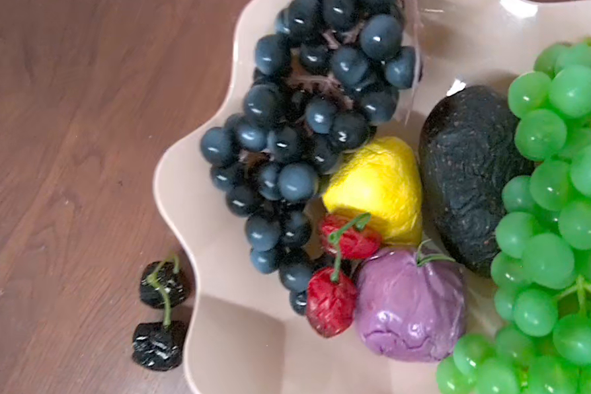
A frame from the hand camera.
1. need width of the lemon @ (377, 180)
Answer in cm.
The lemon @ (377, 180): about 4.4 centimetres.
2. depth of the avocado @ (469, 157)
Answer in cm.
20.5 centimetres or so.
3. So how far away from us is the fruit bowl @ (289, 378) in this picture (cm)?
Approximately 22.9 centimetres.
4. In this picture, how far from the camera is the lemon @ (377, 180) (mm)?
The camera is 217 millimetres from the lemon @ (377, 180).
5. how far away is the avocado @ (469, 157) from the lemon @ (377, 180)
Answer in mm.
About 45 millimetres.
